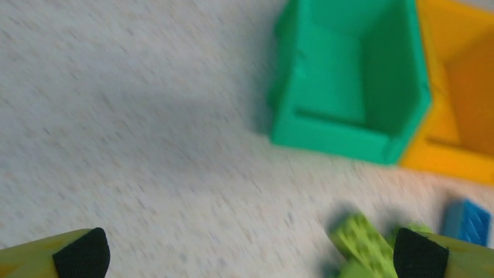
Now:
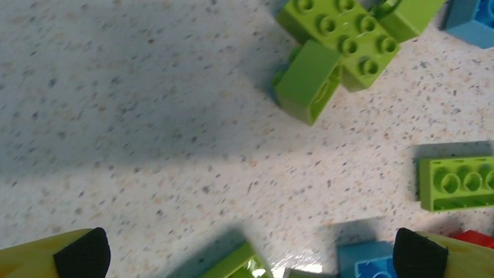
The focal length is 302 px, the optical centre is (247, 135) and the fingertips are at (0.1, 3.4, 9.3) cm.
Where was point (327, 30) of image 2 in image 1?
[363, 253]
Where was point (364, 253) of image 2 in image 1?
out of view
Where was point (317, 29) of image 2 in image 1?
[357, 251]
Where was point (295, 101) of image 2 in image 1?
out of view
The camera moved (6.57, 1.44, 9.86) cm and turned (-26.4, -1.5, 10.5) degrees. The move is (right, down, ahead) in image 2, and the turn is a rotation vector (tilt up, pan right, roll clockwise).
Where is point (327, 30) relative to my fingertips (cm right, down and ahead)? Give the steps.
Same point in image 1: (363, 253)
Lens distortion: small
Without the rotation = (363, 253) rotated by (26.4, 1.5, -10.5) degrees = (372, 87)
Disparity in y = 87 - 30 = 57 px
Pixels from centre = 87 - 135 = -48 px
Depth = (focal length × move down - pixels from centre × move ahead) / disparity = (302 × 1.44 - (-48) × 9.86) / 57 = (434.88 - (-473.28)) / 57 = 908.16 / 57 = 15.9 cm
Right of the camera = (x - centre x) × depth / focal length = (327 - 247) × 15.9 / 302 = 4.2 cm
Down from the camera = (y - centre y) × depth / focal length = (30 - 135) × 15.9 / 302 = -5.5 cm
From the fingertips = (right, down, depth) - fingertips = (4.2, -5.5, 15.9) - (0.1, 3.4, 9.3) = (4.1, -8.9, 6.6) cm
Between the fingers? no
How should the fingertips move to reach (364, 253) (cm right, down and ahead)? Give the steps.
Same point in image 1: out of view, so can't triangulate
Depth ≈ 16.8 cm
Right of the camera = (x - centre x) × depth / focal length = (364 - 247) × 16.8 / 302 = 6.5 cm
Down from the camera = (y - centre y) × depth / focal length = (253 - 135) × 16.8 / 302 = 6.6 cm
From the fingertips = (right, down, depth) - fingertips = (6.5, 6.6, 16.8) - (0.1, 3.4, 9.3) = (6.4, 3.2, 7.5) cm
Between the fingers? no
